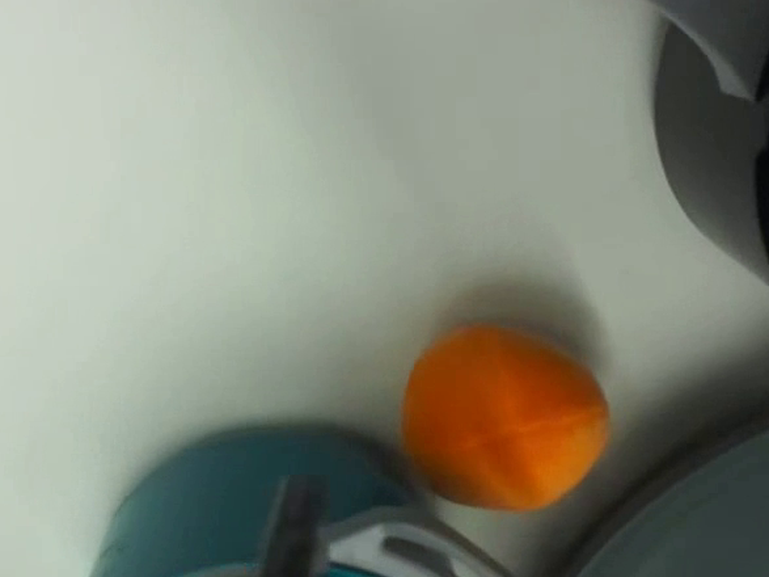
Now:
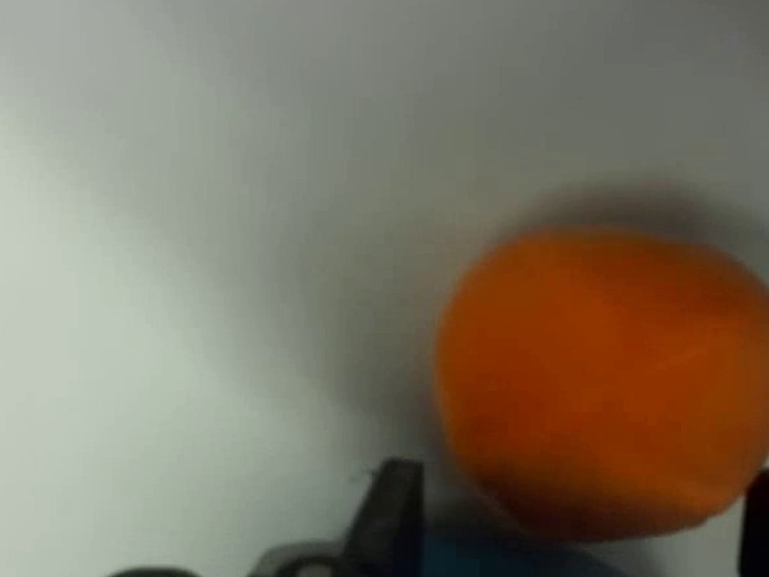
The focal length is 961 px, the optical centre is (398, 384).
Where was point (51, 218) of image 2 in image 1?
[129, 160]
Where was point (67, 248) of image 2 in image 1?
[132, 182]
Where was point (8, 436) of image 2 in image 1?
[43, 288]
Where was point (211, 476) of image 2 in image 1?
[170, 356]
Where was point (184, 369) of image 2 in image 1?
[179, 281]
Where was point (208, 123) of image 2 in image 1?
[252, 137]
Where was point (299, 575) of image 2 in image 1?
on the gripper
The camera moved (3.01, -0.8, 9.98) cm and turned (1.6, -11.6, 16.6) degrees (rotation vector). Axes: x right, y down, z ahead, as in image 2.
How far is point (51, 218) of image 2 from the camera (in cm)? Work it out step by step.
Match in image 1: (129, 160)
Lens distortion: small
Corrected for the turn = (129, 160) rotated by (-1.6, 11.6, -16.6) degrees = (282, 251)
Shift in x = 282 - 51 = 231 px
Pixels from centre = 282 - 398 = -116 px
Depth = (focal length * move right - pixels from centre * move ahead) / shift = (961 * 3.01 - (-116) * 9.98) / 231 = (2892.61 - (-1157.68)) / 231 = 4050.29 / 231 = 17.5 cm
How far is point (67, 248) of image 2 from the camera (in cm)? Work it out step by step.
Match in image 1: (132, 182)
Lens distortion: small
Corrected for the turn = (132, 182) rotated by (-1.6, 11.6, -16.6) degrees = (291, 270)
Shift in x = 291 - 67 = 224 px
Pixels from centre = 291 - 398 = -107 px
Depth = (focal length * move right - pixels from centre * move ahead) / shift = (961 * 3.01 - (-107) * 9.98) / 224 = (2892.61 - (-1067.86)) / 224 = 3960.47 / 224 = 17.7 cm
